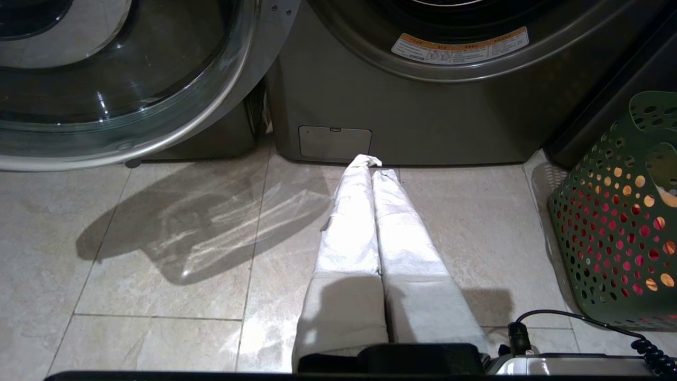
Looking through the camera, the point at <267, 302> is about 0.701 m away.
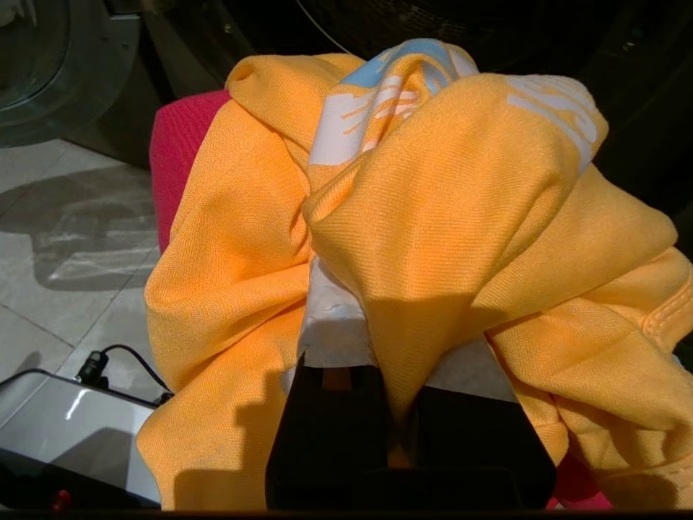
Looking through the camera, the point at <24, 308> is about 0.868 m away.
